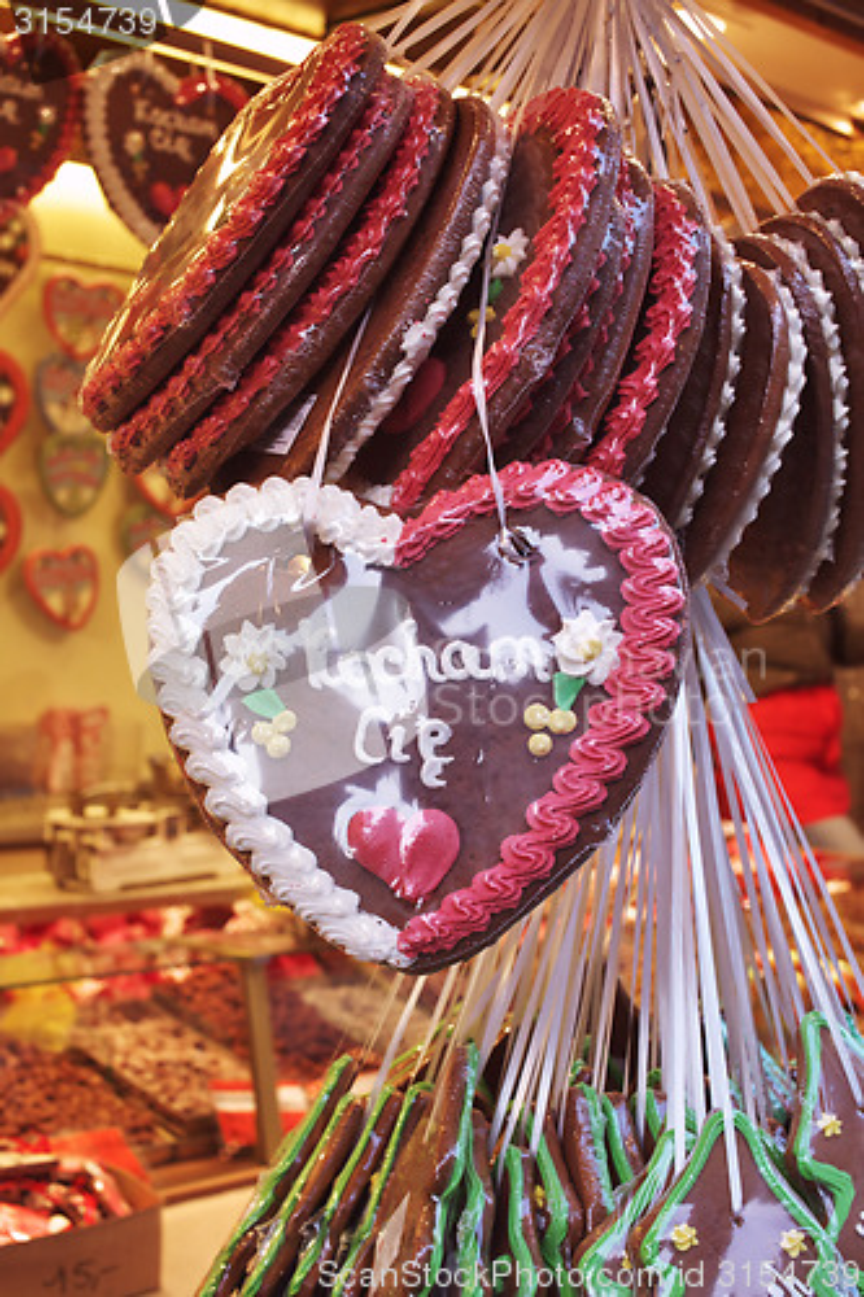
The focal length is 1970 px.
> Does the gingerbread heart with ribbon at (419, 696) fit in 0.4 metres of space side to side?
yes
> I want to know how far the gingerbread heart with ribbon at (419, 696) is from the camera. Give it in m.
Maybe 0.704 metres.
